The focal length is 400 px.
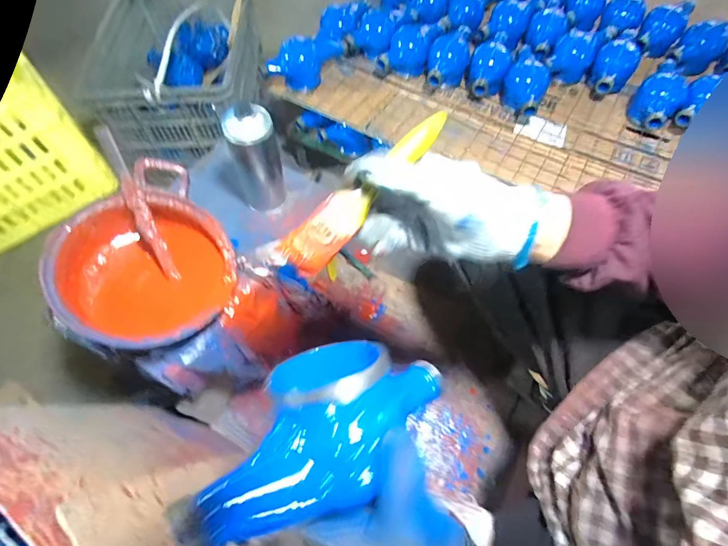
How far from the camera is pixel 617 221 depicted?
1.017ft

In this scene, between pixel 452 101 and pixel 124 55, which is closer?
pixel 452 101

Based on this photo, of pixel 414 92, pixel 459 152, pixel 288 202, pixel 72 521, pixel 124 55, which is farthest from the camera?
pixel 124 55

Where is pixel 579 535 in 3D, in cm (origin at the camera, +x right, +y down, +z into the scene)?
(18.7, 22.8, 34.3)

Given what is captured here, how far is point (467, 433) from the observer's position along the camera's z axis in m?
0.72

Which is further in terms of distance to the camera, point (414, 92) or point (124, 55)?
point (124, 55)

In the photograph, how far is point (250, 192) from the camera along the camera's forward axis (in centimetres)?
63.5

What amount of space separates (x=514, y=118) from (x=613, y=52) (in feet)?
0.85

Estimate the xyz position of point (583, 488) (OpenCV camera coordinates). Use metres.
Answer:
(0.200, 0.197, 0.361)

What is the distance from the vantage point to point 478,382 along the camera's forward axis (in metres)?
0.76

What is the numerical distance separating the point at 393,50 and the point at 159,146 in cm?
57.3

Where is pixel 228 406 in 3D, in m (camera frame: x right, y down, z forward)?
(-0.246, 0.243, 0.718)

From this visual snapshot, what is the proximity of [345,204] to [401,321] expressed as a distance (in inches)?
20.58

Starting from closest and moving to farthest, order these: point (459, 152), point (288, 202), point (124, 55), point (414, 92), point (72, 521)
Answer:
point (72, 521), point (288, 202), point (459, 152), point (414, 92), point (124, 55)

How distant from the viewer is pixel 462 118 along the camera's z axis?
0.84m

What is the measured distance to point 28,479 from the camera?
32.7cm

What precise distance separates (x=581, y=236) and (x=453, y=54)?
0.66 meters

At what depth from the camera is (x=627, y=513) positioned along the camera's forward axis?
1.068ft

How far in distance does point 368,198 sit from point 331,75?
0.68 m

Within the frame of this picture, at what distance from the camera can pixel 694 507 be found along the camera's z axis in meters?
0.24

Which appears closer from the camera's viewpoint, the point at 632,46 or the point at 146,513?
the point at 146,513

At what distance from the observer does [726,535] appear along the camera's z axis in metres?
0.22

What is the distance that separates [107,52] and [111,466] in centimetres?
99.3
